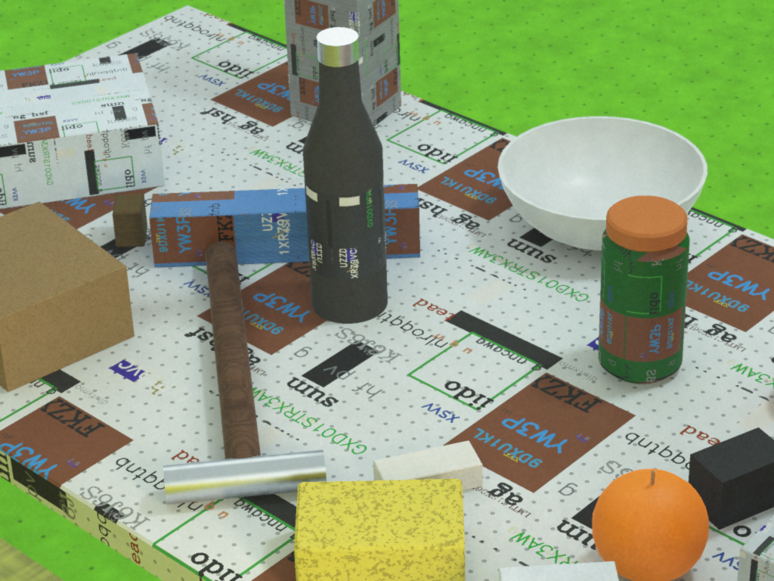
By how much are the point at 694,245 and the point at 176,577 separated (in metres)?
0.54

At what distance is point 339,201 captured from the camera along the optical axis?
5.020 feet

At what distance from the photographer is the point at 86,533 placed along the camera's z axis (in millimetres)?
2702

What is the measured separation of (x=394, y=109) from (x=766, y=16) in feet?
7.27

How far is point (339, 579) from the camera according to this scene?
4.326 ft

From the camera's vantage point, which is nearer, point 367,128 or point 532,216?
point 367,128

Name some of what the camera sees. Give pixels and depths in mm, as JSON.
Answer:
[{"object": "box", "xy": [434, 465], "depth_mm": 1406}, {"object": "jar", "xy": [643, 289], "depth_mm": 1460}]

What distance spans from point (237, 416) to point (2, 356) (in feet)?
0.62

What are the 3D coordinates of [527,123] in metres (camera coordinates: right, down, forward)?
(0.246, -0.293, 3.607)

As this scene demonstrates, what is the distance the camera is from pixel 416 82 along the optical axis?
375.2 centimetres

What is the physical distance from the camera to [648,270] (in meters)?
1.45

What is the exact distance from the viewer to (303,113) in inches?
73.45

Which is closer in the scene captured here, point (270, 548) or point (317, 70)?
point (270, 548)

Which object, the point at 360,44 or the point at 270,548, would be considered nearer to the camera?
the point at 270,548

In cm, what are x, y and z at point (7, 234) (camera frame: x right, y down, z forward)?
(-29.4, -4.4, 159.0)

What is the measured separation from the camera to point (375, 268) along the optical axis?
157.3 cm

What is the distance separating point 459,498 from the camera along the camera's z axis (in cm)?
134.4

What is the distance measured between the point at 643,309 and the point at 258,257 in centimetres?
34.9
